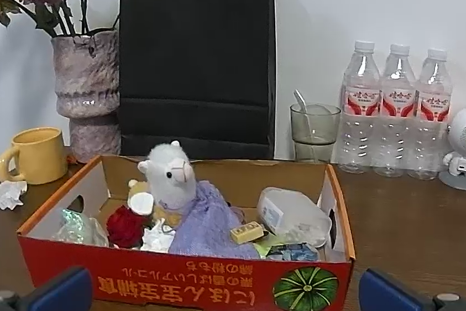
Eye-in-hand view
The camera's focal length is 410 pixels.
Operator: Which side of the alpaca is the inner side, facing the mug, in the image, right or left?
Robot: Left
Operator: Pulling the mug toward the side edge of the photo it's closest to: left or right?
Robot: Left
